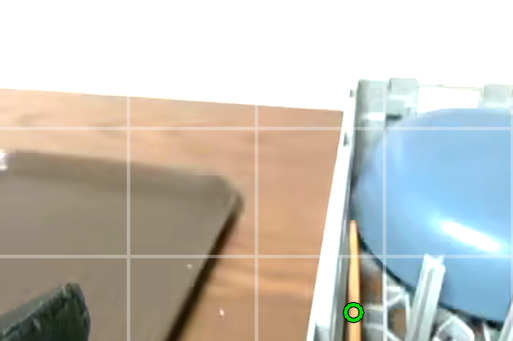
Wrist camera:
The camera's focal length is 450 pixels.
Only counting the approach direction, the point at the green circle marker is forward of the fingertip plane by 5 inches.
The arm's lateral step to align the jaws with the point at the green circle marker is 1 inch right.
